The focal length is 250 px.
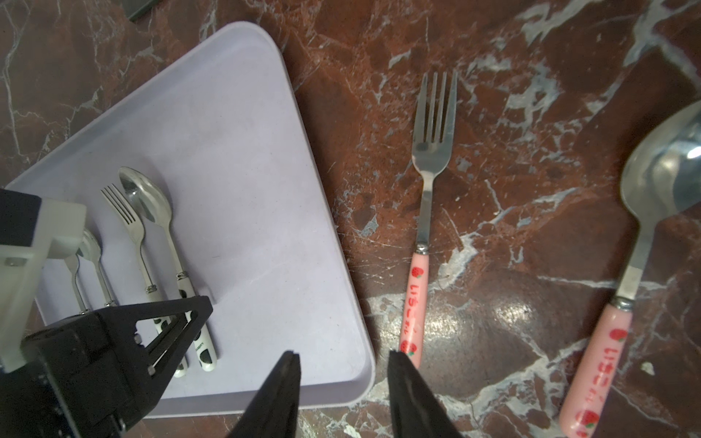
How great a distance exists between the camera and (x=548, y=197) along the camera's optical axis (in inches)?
5.59

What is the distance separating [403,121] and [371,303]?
12.1 centimetres

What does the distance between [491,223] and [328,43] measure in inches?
6.01

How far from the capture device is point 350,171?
6.84 inches

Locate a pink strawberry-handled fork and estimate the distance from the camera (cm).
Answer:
[433, 152], 15.4 cm

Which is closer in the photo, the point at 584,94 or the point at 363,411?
the point at 584,94

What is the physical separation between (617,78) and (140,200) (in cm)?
34.2

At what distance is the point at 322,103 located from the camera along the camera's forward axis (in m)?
0.173

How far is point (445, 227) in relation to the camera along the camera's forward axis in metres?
0.161

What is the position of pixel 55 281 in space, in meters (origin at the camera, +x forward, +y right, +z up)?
(0.297, -0.350, -0.069)

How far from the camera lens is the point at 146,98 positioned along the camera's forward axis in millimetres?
209

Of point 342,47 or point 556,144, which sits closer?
point 556,144

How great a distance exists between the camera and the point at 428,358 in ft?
0.580

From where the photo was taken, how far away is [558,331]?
0.493ft

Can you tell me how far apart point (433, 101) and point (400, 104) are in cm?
2.1

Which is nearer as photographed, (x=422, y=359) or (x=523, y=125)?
(x=523, y=125)

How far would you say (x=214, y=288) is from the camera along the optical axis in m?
0.222

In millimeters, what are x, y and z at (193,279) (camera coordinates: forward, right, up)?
(228, -140, -52)
